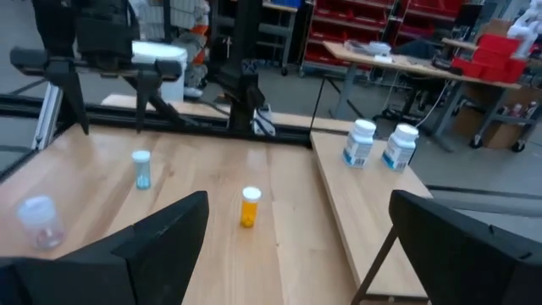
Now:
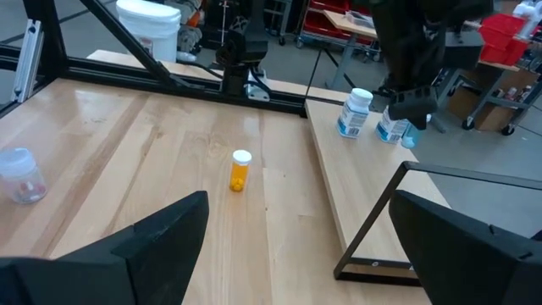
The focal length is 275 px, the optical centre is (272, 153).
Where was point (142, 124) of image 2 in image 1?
[154, 164]
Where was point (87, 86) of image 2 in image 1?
[102, 130]
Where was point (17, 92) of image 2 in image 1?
[38, 140]
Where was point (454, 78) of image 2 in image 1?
[457, 98]
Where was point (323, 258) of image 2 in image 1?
[338, 295]
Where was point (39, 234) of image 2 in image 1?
hidden
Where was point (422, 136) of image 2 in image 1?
[429, 158]
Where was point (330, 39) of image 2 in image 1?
[331, 67]
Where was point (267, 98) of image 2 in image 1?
[273, 132]
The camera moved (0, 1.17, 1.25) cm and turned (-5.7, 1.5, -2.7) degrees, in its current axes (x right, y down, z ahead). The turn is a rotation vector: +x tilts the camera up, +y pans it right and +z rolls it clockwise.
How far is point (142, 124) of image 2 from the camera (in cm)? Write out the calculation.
Same point in image 1: (154, 164)
Lens distortion: small
Corrected for the turn = (154, 164) rotated by (5.7, -1.5, 2.7) degrees = (145, 131)
Shift in y = 131 - 124 = 7 px, too small to triangulate
Depth by eye ≈ 49.3 cm
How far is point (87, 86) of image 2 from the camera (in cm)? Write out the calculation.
Same point in image 1: (102, 130)
Lens distortion: small
Corrected for the turn = (102, 130) rotated by (5.7, -1.5, 2.7) degrees = (91, 93)
Shift in y = 93 - 86 = 7 px, too small to triangulate
Depth by eye ≈ 55.4 cm
